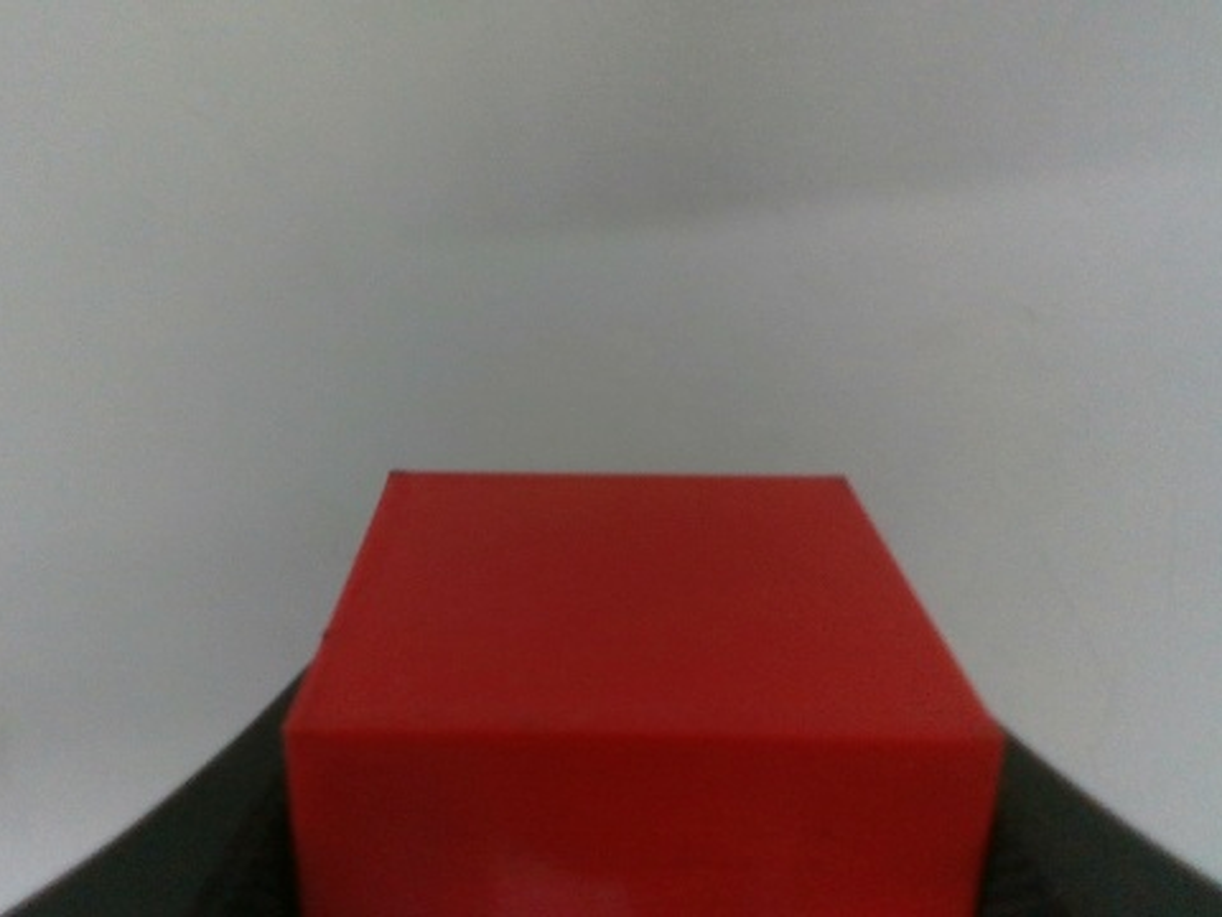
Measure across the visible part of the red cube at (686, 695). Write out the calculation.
Physical size ~ 5.6 cm
Endpoints: (299, 695), (973, 695)
Apparent size = 973 - 299 = 674 px
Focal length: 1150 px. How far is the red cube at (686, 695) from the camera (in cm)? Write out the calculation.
Distance from the camera = focal length * physical size / apparent size = 1150 * 5.6 / 674 = 9.6 cm
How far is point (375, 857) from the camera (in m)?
0.089
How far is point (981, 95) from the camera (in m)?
0.190
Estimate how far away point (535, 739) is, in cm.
8.7
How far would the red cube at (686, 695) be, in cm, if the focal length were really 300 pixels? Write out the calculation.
Distance from the camera = focal length * physical size / apparent size = 300 * 5.6 / 674 = 2.5 cm
